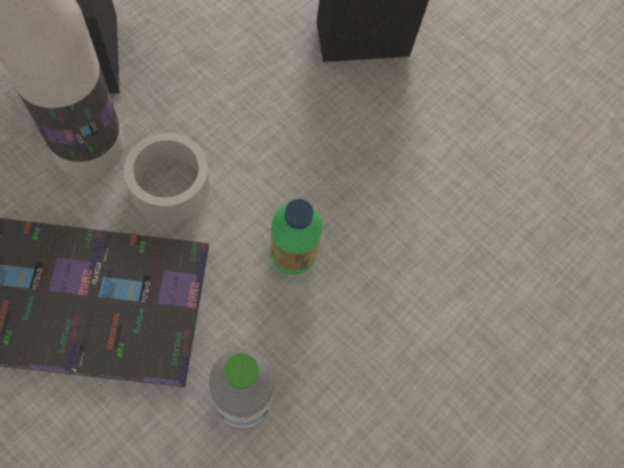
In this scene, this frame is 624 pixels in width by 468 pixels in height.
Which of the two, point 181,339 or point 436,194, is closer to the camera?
point 181,339

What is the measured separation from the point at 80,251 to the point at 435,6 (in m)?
0.601

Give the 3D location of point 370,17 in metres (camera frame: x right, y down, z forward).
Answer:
(0.073, -0.273, 0.857)

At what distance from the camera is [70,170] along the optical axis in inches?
32.53

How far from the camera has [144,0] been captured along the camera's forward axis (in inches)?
37.37

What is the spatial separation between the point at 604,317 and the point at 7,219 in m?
0.719

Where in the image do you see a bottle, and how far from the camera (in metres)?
(295, 237), 0.726 metres

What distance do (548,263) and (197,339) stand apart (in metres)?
0.437

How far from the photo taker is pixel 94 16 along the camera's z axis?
0.751 metres

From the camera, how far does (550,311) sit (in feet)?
2.692

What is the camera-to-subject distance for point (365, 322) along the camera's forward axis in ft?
2.614

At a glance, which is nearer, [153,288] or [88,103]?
[88,103]

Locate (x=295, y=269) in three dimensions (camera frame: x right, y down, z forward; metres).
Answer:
(-0.019, 0.042, 0.795)

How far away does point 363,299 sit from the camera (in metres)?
0.807

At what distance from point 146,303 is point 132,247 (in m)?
0.072

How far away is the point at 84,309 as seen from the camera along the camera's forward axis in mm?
762

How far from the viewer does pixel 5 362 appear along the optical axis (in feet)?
2.405

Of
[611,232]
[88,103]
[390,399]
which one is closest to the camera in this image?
[88,103]
